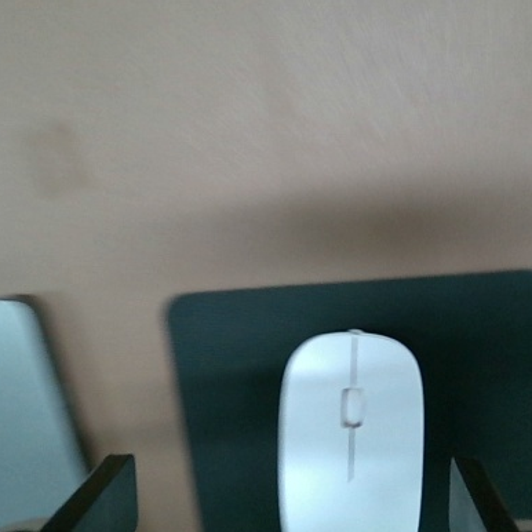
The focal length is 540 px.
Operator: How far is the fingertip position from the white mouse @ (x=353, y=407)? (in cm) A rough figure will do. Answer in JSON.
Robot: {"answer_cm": 5}
